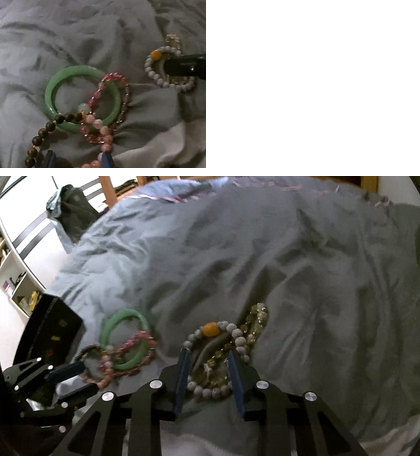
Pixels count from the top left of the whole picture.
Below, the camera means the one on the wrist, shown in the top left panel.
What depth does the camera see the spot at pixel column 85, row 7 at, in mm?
289 mm
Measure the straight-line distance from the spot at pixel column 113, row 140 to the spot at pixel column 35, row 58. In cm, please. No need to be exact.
13 cm
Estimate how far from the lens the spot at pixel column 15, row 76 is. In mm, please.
170 mm
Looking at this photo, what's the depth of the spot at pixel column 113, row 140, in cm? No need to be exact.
14 cm
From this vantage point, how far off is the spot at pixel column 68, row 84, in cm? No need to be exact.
17 cm
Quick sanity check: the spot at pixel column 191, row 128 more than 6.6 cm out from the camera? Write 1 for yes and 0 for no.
1
